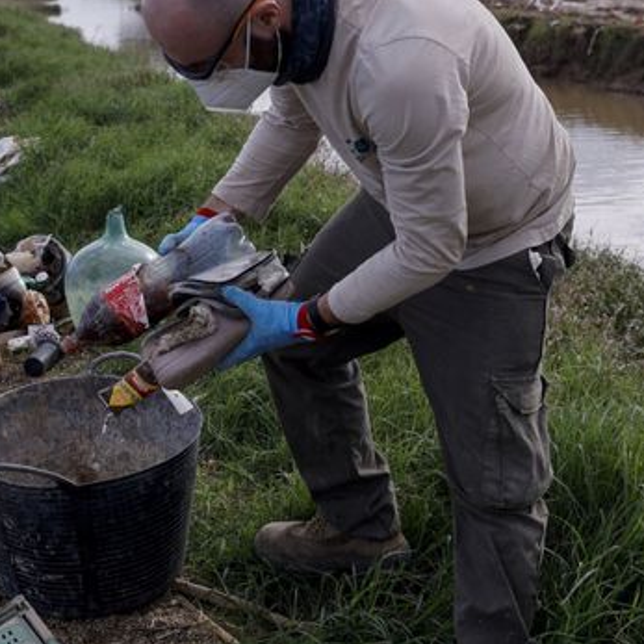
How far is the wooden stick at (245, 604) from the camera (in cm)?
333.2
